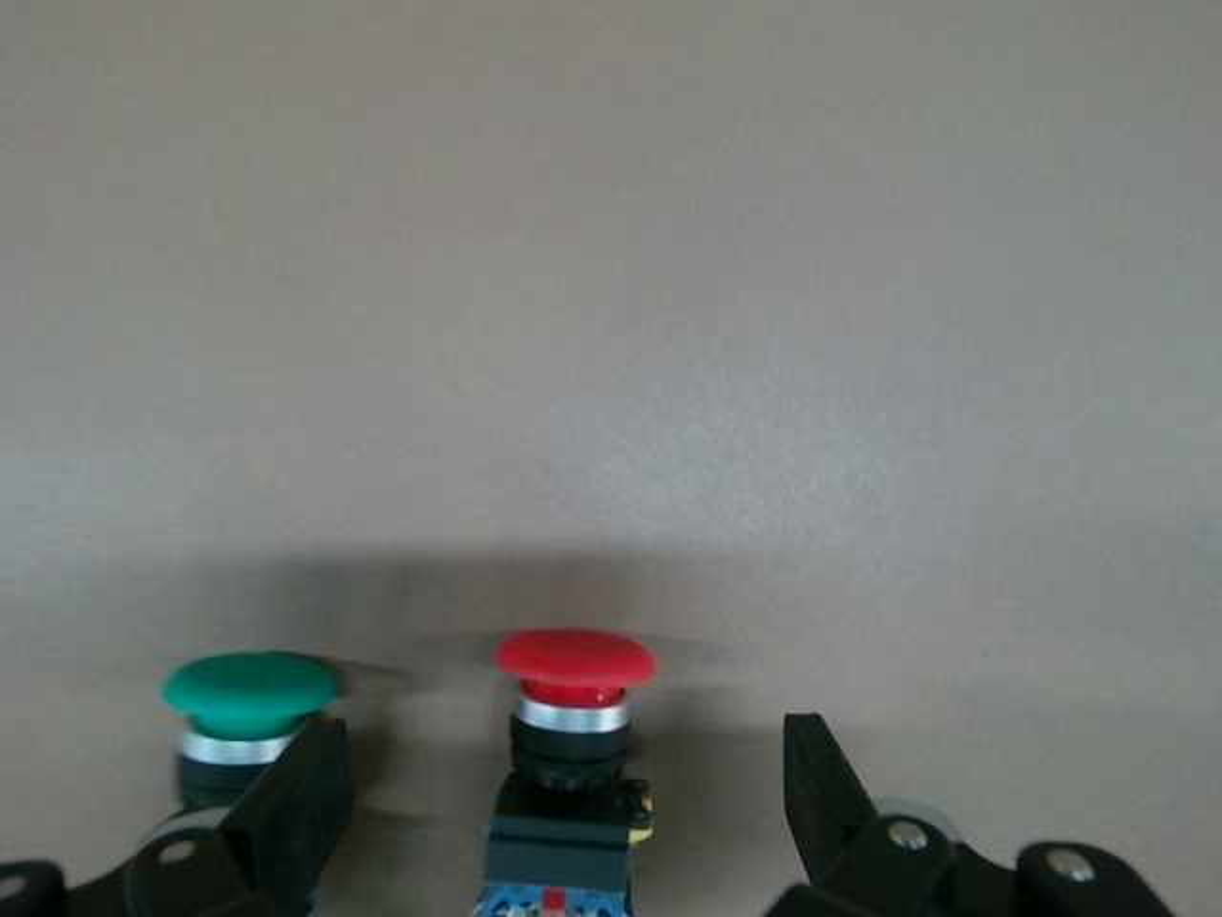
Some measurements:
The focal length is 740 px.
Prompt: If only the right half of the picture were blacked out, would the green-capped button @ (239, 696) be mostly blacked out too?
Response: no

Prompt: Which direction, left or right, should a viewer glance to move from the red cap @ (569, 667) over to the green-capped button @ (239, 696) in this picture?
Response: left

